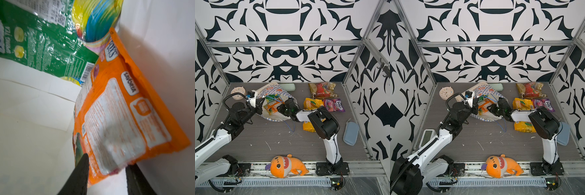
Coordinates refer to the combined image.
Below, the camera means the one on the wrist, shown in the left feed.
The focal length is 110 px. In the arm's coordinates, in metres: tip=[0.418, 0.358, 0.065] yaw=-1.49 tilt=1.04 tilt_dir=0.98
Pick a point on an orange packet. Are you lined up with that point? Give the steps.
Orange packet: at (126, 108)
Going straight down, the gripper lands at: (106, 160)
Error right in the image ~ 0.022 m
Error up in the image ~ 0.041 m
Image right, in the arm's axes = (cos(yaw), sin(yaw)) = (cos(-1.49), sin(-1.49)) = (0.081, -0.997)
Image up, in the arm's axes = (-sin(yaw), cos(yaw)) = (0.997, 0.081)
Move = error right * image right + error up * image up = 0.022 * (0.081, -0.997) + 0.041 * (0.997, 0.081) = (0.043, -0.019) m
Goal = tip + move = (0.418, 0.358) + (0.043, -0.019) = (0.461, 0.339) m
Distance to move = sqrt(0.043**2 + (-0.019)**2) = 0.047 m
Lined up (within 0.02 m)? 0.047 >= 0.02, so no
